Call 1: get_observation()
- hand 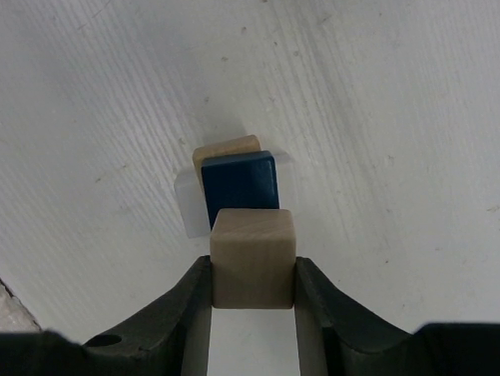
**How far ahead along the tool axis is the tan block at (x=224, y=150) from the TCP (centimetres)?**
The gripper's remaining advance to be level with the tan block at (x=224, y=150) is 4.6 centimetres.

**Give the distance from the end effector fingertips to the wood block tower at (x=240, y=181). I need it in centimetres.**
Measured at the fingertips, my distance to the wood block tower at (x=240, y=181) is 3.0 centimetres.

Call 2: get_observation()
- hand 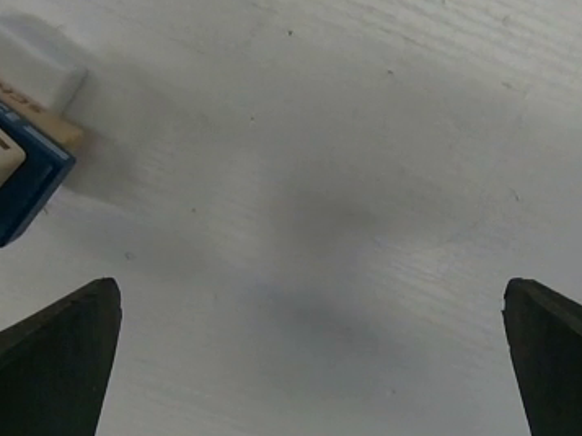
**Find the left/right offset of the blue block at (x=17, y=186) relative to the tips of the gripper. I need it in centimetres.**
Seen from the wrist camera, the blue block at (x=17, y=186) is offset from the fingertips by 7.8 centimetres to the left.

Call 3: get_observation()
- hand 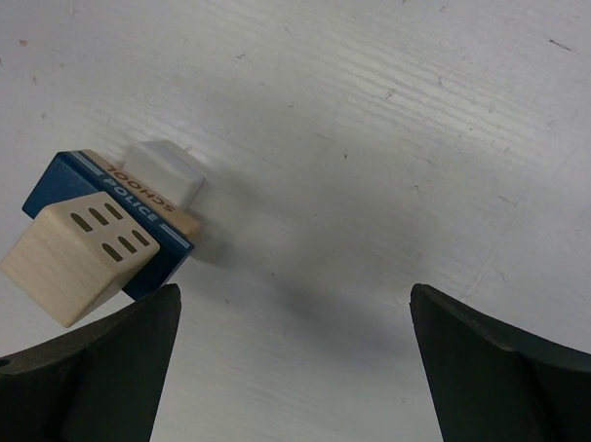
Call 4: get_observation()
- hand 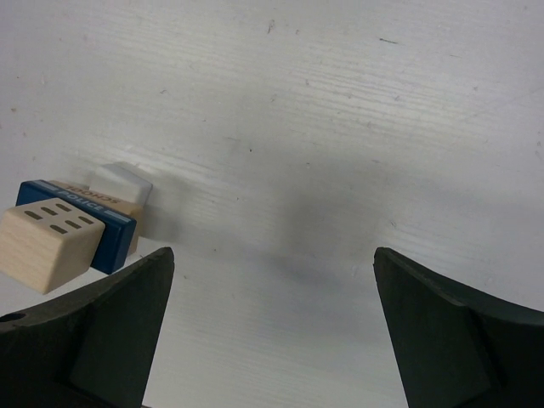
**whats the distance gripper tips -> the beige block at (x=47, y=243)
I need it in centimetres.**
Distance from the claw tips to the beige block at (x=47, y=243) is estimated at 9.6 centimetres.

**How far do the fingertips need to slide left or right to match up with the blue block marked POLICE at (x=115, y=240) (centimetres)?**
Measured sideways from the fingers, the position of the blue block marked POLICE at (x=115, y=240) is 8.1 centimetres to the left.

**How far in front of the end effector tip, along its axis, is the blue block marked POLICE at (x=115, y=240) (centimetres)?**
The remaining forward travel before the fingers are even with the blue block marked POLICE at (x=115, y=240) is 1.3 centimetres.

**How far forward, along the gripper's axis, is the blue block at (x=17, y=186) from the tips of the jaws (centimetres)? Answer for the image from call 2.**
For the fingertips to be even with the blue block at (x=17, y=186), the arm must advance 2.8 centimetres.

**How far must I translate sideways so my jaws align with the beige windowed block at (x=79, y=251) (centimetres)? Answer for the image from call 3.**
The left-right offset of the beige windowed block at (x=79, y=251) with respect to the end effector is 6.3 centimetres to the left.

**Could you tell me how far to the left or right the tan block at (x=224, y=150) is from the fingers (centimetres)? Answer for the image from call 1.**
Measured sideways from the fingers, the position of the tan block at (x=224, y=150) is 1.4 centimetres to the left.

